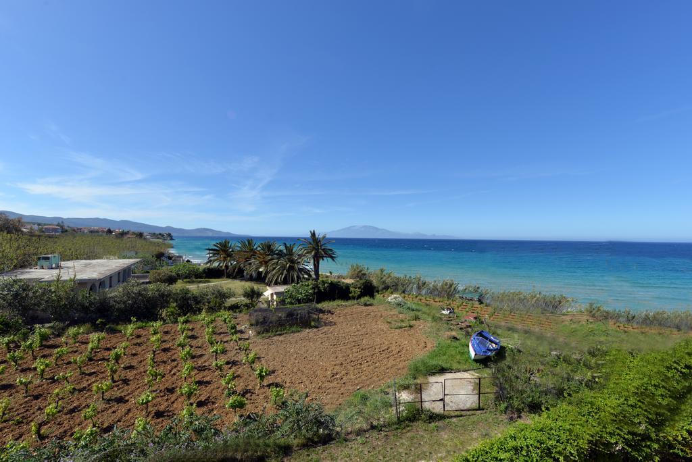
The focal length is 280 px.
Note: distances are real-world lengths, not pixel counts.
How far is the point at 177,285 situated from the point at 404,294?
2641cm

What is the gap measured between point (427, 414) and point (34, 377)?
1442cm

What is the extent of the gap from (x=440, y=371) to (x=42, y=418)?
13.7m

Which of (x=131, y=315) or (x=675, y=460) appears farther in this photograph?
(x=131, y=315)

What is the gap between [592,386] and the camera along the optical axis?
8820 millimetres

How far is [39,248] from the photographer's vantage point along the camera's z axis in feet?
111

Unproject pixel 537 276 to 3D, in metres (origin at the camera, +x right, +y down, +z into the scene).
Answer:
(33.03, 7.86, 48.44)

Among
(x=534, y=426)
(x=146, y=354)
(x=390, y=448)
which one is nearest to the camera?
(x=534, y=426)

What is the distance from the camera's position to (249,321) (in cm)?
1797

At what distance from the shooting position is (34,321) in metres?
16.1

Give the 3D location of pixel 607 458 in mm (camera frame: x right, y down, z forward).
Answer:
(4850, 4224, 5203)

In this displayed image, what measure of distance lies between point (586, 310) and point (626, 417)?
75.2 ft

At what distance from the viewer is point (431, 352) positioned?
14062mm

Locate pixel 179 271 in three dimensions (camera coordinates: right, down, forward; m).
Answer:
(-22.70, 5.57, 38.28)

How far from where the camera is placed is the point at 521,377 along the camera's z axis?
961cm

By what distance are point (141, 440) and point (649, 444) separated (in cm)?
1057

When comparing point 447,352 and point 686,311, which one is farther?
point 686,311

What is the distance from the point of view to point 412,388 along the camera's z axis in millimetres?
10438

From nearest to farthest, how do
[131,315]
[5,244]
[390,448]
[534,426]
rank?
[534,426], [390,448], [131,315], [5,244]

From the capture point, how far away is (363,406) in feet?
30.1

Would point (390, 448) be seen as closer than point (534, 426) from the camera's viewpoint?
No

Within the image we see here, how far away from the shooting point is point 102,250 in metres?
45.4

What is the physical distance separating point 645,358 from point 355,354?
1023 centimetres
